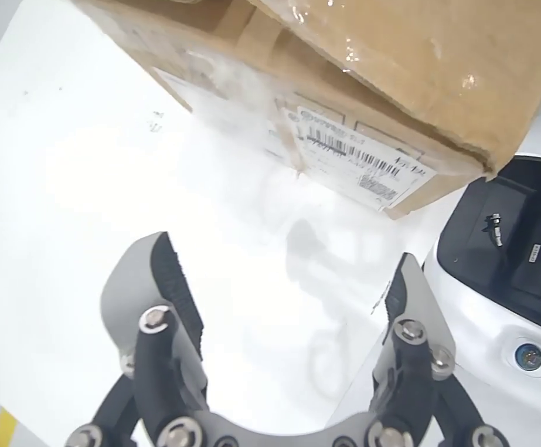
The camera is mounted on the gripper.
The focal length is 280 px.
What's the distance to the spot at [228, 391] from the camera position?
10.9 inches
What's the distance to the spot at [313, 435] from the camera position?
2.2 inches
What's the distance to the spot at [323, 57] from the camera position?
4.7 inches
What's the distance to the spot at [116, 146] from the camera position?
13.0 inches
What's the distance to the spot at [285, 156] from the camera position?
10.0 inches
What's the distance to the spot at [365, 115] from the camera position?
4.7 inches
